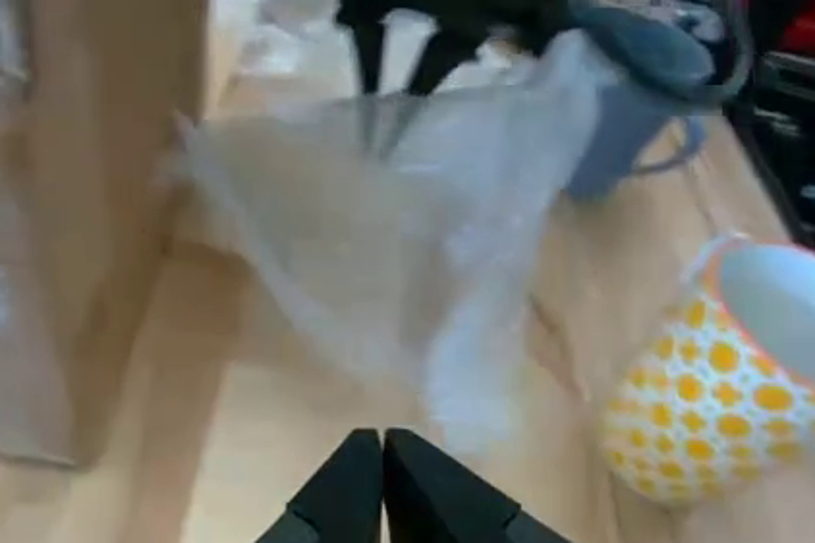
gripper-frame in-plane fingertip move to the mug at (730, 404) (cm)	right by 14.4 and down by 4.6
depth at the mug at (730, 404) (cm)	23.6
